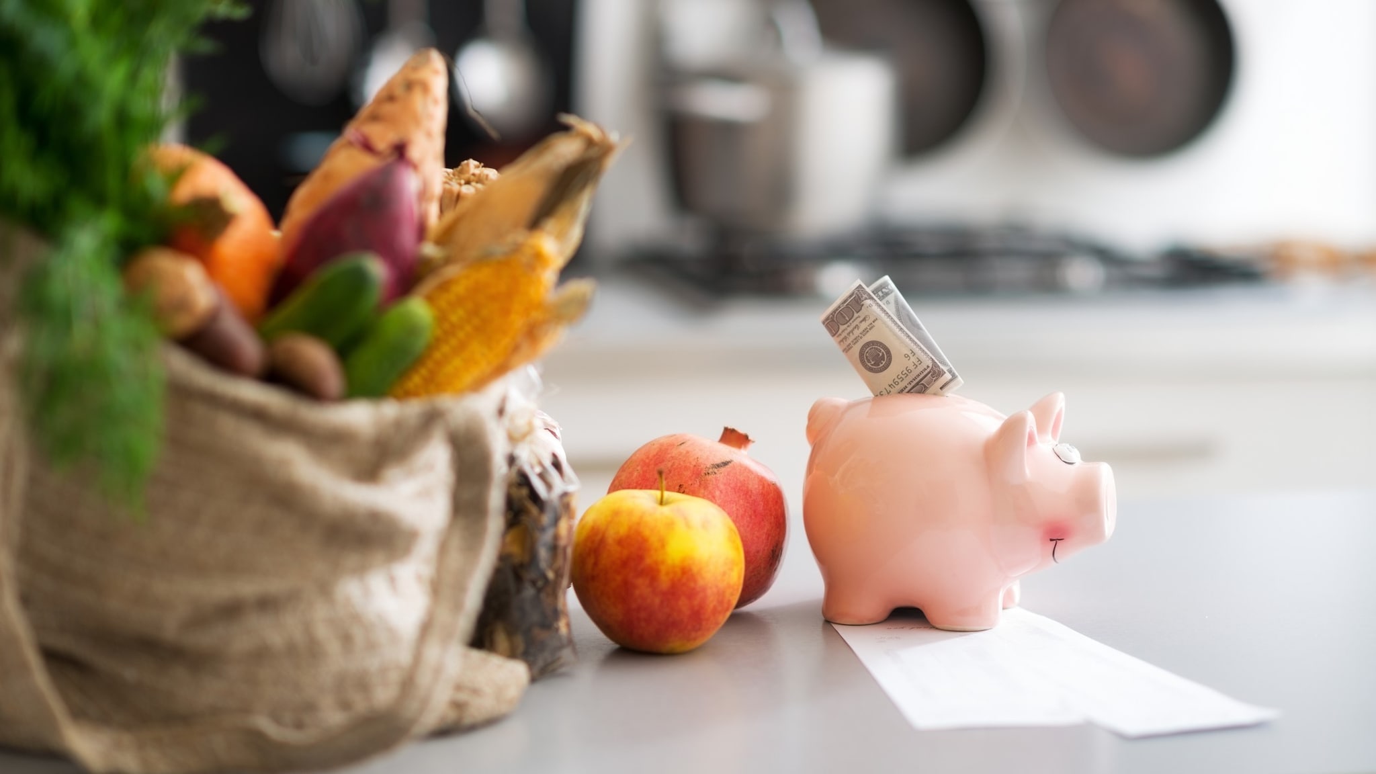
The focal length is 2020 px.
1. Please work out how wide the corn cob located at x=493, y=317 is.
4.9 cm
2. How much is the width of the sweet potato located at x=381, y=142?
5.6 cm
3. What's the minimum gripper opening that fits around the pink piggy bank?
14.8 cm
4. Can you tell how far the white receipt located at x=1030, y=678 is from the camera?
91.0 cm
